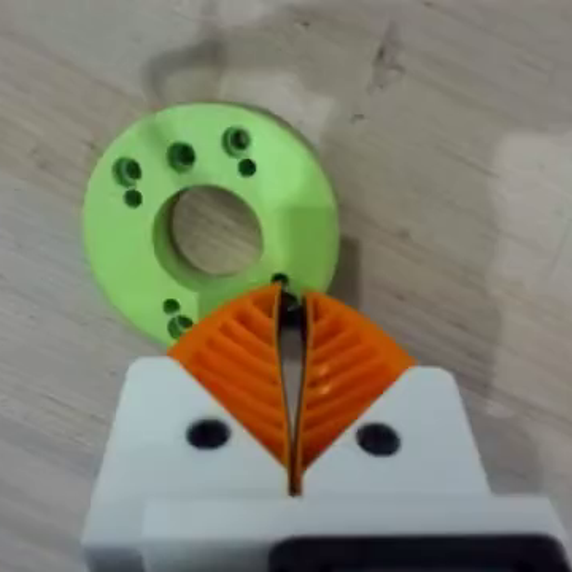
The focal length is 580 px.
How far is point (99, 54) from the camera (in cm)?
20.4
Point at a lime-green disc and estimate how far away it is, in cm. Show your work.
Pixel: (221, 145)
Edges: (88, 253), (323, 172)
Size in pixels = √((323 - 88)² + (253 - 172)²) = 249 px
Real size ≈ 8.7 cm
Depth = focal length · real size / size in pixels = 580 · 8.7 / 249 = 20.3 cm
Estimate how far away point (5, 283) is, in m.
0.233
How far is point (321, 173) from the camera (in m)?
0.194
